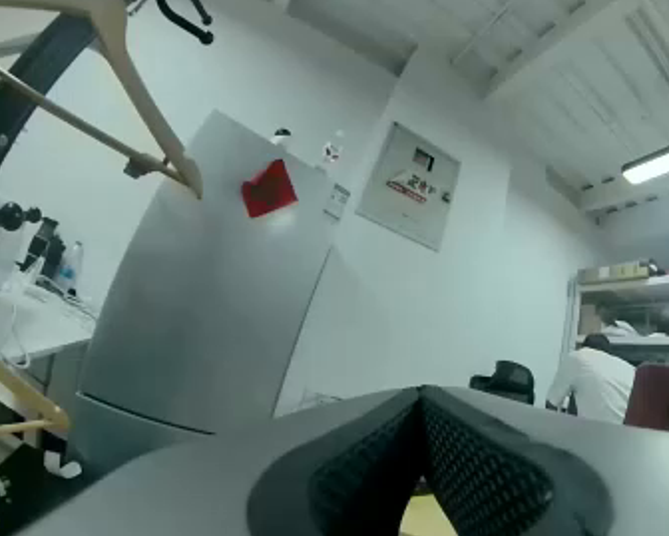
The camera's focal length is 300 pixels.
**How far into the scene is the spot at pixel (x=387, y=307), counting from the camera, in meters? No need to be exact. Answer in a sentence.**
It's 1.4 m away.

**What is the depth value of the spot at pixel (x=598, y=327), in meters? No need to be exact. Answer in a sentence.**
It's about 1.7 m away.

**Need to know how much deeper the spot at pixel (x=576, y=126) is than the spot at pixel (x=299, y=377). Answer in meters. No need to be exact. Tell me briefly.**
Around 0.4 m, I think.

